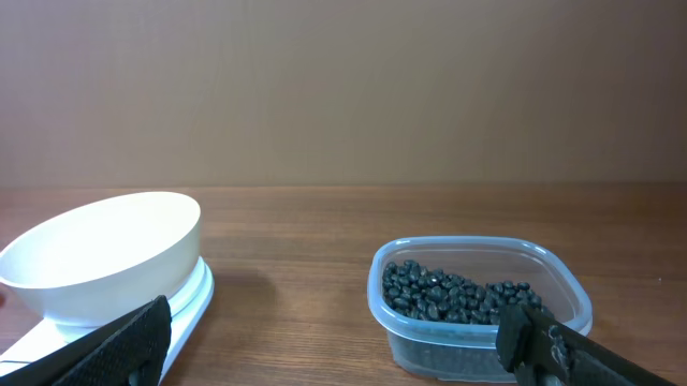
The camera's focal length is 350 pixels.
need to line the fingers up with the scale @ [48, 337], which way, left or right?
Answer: Left.
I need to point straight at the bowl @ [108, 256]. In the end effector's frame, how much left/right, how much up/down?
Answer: 24.8 centimeters left, 14.4 centimeters down.
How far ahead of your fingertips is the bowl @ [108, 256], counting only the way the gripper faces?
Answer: Approximately 23.2 centimeters.
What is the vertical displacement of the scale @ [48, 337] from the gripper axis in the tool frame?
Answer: 18.1 centimeters down.
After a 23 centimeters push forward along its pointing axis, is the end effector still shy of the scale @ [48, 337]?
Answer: No.
